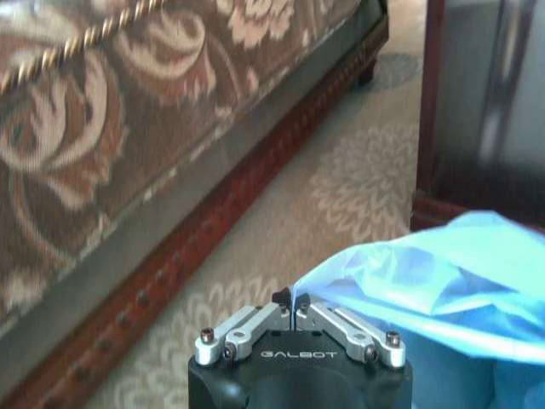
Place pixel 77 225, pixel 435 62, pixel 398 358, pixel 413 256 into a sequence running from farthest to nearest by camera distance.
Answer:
pixel 435 62 > pixel 77 225 > pixel 413 256 > pixel 398 358

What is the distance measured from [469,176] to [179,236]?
0.549 metres

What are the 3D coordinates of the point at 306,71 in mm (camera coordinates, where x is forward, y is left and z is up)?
(793, -86, 293)

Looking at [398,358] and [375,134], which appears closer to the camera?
[398,358]

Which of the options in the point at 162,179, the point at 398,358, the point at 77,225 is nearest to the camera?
the point at 398,358

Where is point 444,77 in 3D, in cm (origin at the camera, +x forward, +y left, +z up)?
(46.2, -28.2, 16.4)

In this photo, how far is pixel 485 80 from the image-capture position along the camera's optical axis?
0.434m

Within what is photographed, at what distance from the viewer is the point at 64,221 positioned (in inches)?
12.57

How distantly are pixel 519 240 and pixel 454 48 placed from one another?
0.337 meters

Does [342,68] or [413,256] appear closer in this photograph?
[413,256]

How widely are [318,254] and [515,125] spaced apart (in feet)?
1.279

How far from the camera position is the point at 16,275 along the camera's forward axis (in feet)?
0.963

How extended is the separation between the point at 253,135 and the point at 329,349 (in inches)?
22.53

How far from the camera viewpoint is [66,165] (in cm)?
31.8

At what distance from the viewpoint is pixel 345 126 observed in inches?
38.50

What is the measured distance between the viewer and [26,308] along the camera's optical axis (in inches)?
12.31

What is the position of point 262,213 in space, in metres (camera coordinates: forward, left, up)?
(0.772, 0.040, -0.012)

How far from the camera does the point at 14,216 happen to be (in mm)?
289

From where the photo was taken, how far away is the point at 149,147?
15.12 inches

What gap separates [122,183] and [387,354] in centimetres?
35.7

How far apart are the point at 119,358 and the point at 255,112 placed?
1.517 ft

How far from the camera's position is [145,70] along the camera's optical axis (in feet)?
1.231
